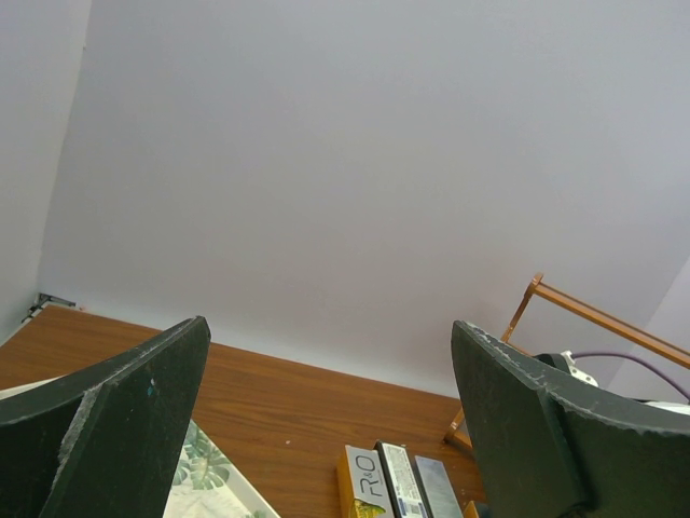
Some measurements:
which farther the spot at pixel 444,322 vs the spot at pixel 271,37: spot at pixel 444,322
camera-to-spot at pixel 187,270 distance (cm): 71.9
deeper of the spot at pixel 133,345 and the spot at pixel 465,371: spot at pixel 133,345
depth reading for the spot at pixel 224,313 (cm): 75.6
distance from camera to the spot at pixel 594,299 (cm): 88.9
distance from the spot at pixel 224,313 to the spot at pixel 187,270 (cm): 10.2
